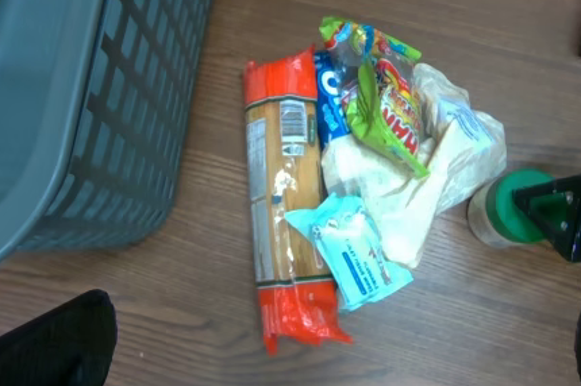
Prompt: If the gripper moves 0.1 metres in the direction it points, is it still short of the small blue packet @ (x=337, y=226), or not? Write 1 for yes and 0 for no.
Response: 1

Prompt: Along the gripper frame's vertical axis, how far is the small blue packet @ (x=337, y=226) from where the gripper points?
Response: 0.153 metres down

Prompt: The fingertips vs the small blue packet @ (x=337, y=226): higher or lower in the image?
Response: lower

